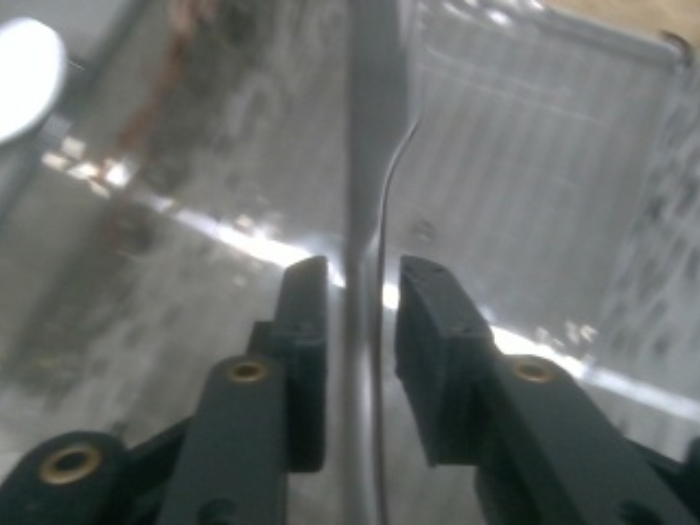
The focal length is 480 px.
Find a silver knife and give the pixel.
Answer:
(372, 132)

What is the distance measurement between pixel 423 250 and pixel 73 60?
18.4 centimetres

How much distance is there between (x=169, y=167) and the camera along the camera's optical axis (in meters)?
0.171

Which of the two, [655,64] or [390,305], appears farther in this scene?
[655,64]

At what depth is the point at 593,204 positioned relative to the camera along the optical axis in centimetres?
19.7

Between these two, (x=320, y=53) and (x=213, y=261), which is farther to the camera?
(x=320, y=53)

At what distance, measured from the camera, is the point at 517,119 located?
207mm

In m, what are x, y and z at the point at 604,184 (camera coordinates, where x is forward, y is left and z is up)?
(0.199, -0.103, 0.032)

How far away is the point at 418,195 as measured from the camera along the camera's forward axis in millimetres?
196

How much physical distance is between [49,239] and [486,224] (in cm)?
15.5

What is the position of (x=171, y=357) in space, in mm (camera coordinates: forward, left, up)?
(176, 68, -36)

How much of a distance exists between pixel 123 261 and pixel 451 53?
16.5 cm

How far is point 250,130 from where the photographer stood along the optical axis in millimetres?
196

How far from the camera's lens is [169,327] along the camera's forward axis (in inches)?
6.99

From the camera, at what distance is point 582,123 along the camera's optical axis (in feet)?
0.678

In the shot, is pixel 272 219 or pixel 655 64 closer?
pixel 272 219

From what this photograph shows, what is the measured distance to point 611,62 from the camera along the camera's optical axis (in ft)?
0.703

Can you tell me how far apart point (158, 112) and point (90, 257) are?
5.5cm
